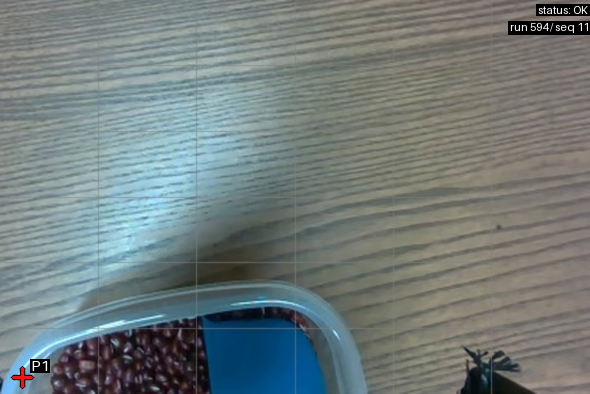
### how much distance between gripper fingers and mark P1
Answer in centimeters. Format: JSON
{"value_cm": 14.2}

